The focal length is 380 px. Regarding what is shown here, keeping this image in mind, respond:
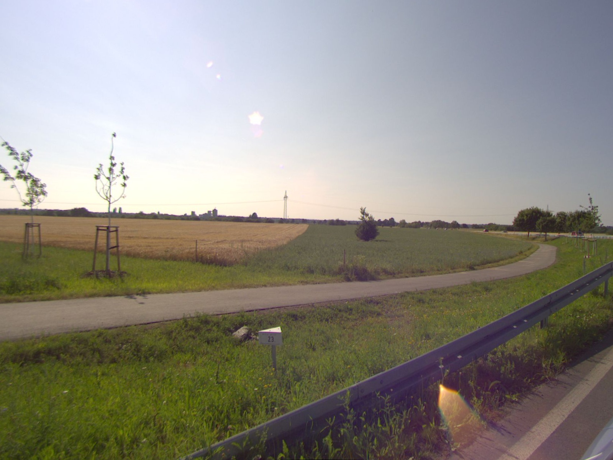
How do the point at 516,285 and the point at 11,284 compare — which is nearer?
the point at 11,284

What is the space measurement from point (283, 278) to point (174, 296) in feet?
17.5

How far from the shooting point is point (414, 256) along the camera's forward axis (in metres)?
31.1

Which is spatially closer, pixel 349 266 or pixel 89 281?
pixel 89 281

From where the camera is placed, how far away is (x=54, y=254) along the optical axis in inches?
830

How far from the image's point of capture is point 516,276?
2016cm

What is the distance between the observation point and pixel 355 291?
12217 millimetres

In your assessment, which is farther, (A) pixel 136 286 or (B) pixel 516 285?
(B) pixel 516 285

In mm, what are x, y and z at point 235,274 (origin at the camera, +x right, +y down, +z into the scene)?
(-2768, 1679, 15099)

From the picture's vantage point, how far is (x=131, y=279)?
13.3 meters

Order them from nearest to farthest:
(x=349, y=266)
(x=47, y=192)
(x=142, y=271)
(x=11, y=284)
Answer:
(x=11, y=284) < (x=142, y=271) < (x=349, y=266) < (x=47, y=192)

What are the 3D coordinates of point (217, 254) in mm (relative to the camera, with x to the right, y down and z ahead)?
(-4481, 1200, 19638)

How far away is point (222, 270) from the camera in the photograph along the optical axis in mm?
17729

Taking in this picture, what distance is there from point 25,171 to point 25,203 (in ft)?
5.38

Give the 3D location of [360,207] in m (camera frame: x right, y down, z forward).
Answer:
(10.88, -4.30, 75.78)

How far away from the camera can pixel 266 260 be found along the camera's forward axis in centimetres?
2006

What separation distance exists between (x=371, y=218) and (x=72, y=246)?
191ft

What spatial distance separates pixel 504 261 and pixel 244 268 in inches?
1004

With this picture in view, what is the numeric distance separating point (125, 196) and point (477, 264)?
25.0 m

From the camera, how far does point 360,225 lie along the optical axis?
7624 cm

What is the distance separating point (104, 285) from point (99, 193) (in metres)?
4.28

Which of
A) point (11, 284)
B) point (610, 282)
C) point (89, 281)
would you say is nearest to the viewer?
point (610, 282)

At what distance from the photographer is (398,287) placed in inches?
549
